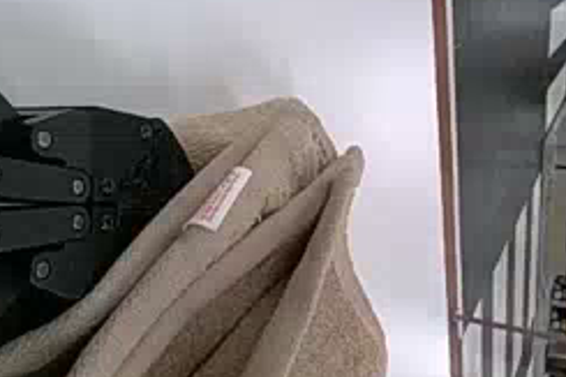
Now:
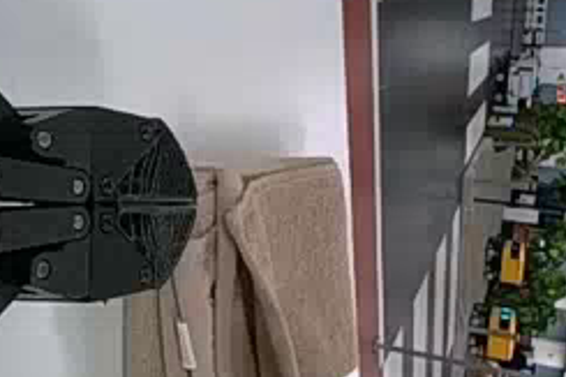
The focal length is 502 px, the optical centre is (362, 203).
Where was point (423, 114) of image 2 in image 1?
[501, 76]
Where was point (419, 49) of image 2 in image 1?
[495, 6]
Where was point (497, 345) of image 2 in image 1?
out of view
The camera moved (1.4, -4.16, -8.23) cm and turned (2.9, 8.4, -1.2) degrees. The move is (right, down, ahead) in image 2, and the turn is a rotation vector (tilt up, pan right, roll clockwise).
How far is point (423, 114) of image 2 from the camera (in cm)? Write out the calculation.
In image 1: (501, 76)
Lens distortion: small
Without the rotation = (501, 76) rotated by (-2.9, -8.4, 1.2) degrees = (425, 108)
Shift in y = 108 − 114 = -6 px, too small to triangulate
Depth by eye ≈ 458.2 cm
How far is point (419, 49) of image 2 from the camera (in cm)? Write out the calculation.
In image 1: (495, 6)
Lens distortion: small
Without the rotation = (495, 6) rotated by (-2.9, -8.4, 1.2) degrees = (421, 42)
Shift in y = 42 − 49 = -7 px, too small to triangulate
Depth by eye ≈ 418.5 cm
